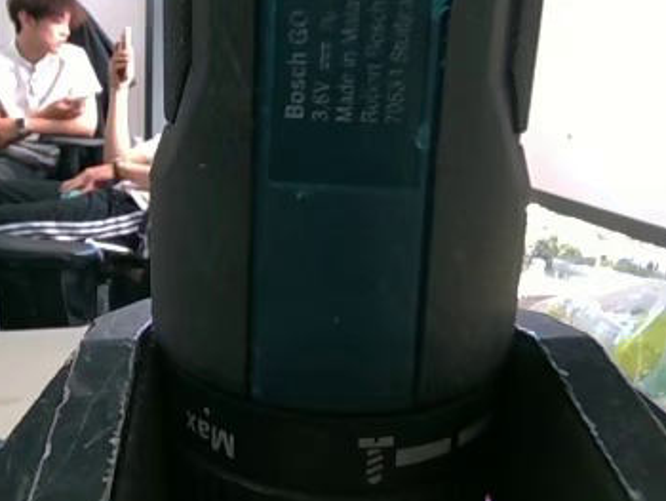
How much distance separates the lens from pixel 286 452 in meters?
0.071

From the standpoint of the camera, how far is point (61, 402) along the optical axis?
6.8cm

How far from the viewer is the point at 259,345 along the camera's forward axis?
0.068 meters

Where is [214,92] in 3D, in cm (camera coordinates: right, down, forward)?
(-1.0, -1.4, 6.4)

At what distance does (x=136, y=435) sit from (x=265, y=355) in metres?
0.013

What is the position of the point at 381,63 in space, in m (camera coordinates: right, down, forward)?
(0.004, -0.015, 0.062)

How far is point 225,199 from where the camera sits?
0.214ft

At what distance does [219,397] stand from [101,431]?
0.041 feet

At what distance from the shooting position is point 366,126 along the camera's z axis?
6.3 centimetres

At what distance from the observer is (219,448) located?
73mm

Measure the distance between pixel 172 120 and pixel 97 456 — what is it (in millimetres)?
31

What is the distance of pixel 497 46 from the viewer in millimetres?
64

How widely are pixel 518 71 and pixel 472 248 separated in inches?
0.64

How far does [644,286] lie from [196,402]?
2.518 ft

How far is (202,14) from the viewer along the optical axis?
0.063 metres

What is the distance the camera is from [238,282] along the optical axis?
2.64 inches

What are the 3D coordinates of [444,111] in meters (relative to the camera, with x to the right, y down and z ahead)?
(0.009, -0.012, 0.063)

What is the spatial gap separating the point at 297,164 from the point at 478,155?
1.6 centimetres
